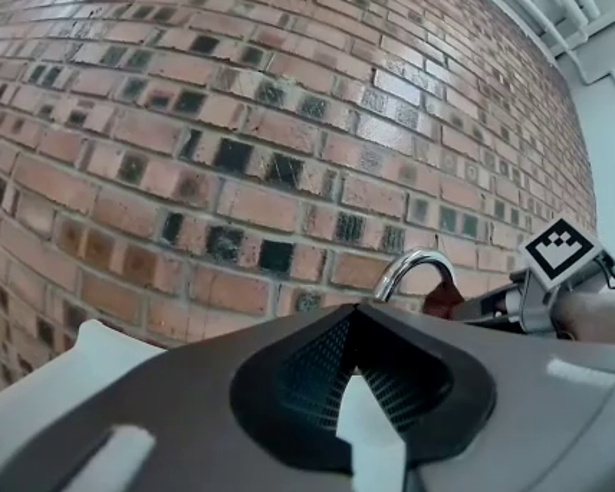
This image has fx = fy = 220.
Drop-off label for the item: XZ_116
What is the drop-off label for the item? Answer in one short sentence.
The drop-off label is XZ_116.
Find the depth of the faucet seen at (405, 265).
The depth is 0.245 meters.
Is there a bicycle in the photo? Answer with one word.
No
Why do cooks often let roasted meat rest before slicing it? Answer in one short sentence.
Resting helps the meat keep its juices when it is cut.
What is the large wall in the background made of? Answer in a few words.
Reddish and dark bricks
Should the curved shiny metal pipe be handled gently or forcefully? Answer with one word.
Gently
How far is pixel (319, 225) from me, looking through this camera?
Somewhere near 0.321 meters.
